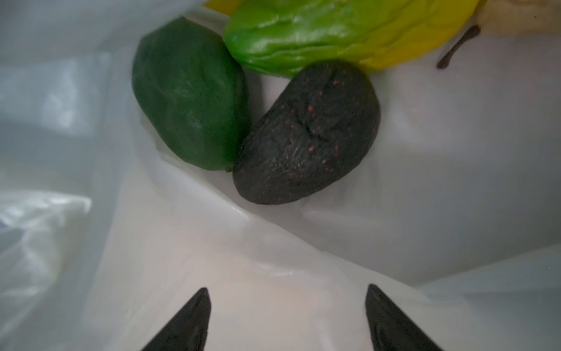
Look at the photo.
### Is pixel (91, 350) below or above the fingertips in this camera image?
below

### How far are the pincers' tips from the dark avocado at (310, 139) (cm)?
7.0

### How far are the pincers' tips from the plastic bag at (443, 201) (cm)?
10.8

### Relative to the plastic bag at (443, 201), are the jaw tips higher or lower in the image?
lower

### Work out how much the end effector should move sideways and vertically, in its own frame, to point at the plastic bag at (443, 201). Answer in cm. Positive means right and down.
9.7, -2.4

